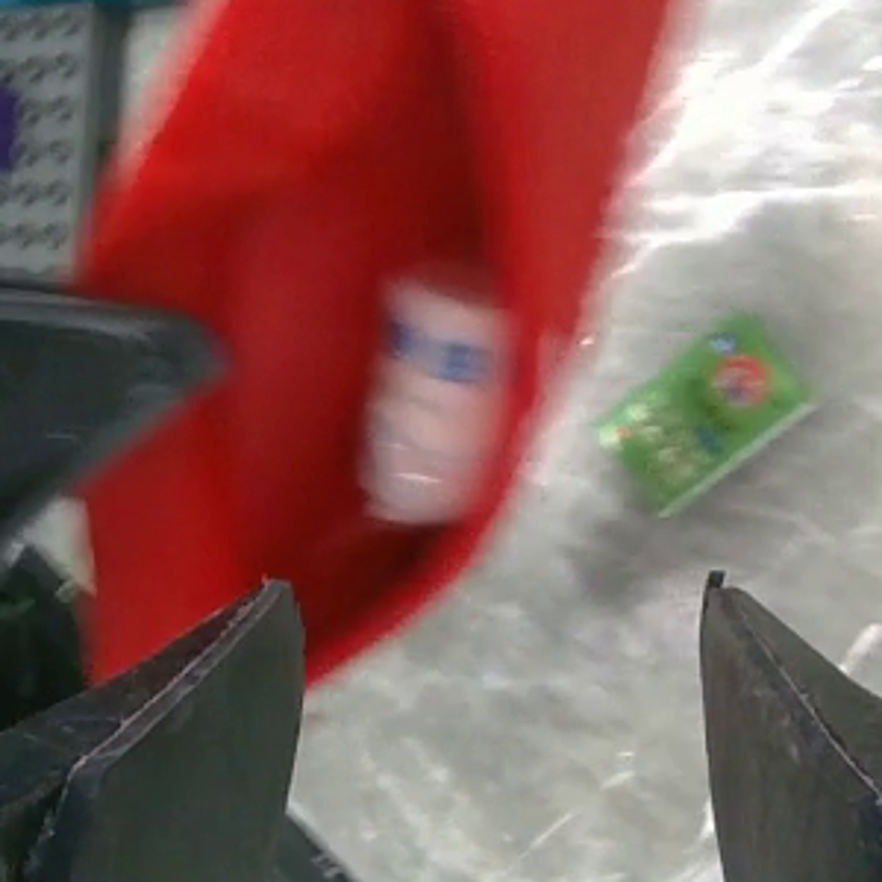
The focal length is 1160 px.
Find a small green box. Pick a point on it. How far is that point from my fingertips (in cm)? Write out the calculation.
Where the fingertips would meet: pixel (497, 611), depth: about 14.9 cm
Small green box: pixel (730, 392), depth: about 34.1 cm
Ahead = object depth - fingertip depth = 34.1 - 14.9 = 19.2 cm
Right of the fingertips: about 6.2 cm
Down from the fingertips: about -4.0 cm
Total distance = sqrt(ahead^2 + right^2 + down^2) = sqrt(19.2^2 + 6.2^2 + (-4.0)^2) = 20.6 cm
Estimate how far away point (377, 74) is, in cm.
19.1
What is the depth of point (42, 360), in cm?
19.1
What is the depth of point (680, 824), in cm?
36.5
